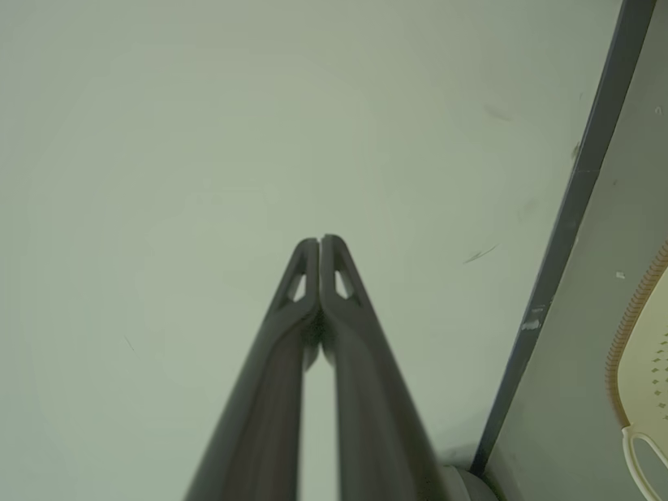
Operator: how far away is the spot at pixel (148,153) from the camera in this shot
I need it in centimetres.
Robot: about 48.9 centimetres
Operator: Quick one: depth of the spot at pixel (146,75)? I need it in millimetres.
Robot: about 442 millimetres
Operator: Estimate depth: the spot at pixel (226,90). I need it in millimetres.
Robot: about 473 millimetres
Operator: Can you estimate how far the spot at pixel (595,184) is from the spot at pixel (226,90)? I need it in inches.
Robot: about 22.2 inches
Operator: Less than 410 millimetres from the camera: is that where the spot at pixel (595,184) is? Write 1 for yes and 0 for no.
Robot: 0
